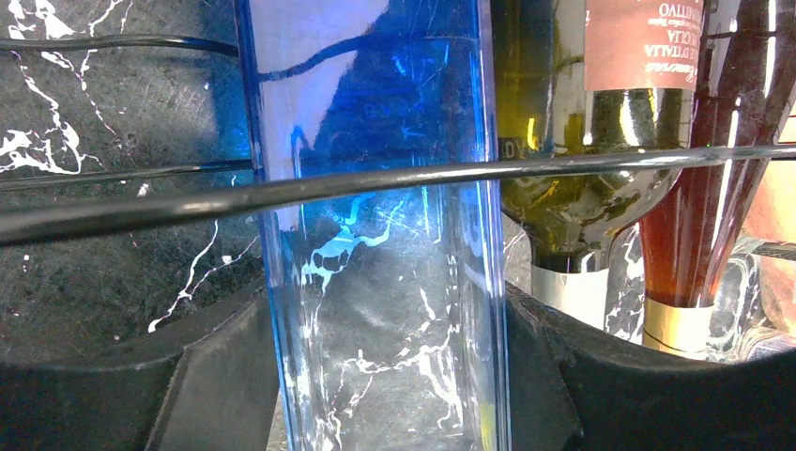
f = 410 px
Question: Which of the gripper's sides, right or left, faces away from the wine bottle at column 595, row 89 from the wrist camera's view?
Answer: left

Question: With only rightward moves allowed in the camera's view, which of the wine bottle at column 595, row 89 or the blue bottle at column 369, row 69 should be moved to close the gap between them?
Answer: the blue bottle

